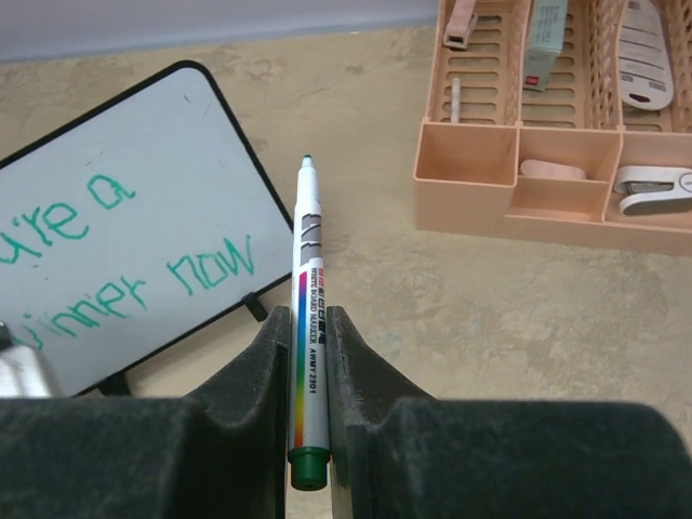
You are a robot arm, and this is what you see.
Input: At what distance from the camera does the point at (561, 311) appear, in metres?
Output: Roughly 0.430 metres.
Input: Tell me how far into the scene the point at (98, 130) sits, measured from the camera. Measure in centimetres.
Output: Around 34.8 centimetres.
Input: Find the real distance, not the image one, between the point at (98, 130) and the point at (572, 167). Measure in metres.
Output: Estimated: 0.403 metres.
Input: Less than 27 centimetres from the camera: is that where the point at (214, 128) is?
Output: No.
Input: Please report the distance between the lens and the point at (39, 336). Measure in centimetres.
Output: The point at (39, 336) sits about 39.5 centimetres away.
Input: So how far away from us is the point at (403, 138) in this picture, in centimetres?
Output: 53.6 centimetres, roughly.
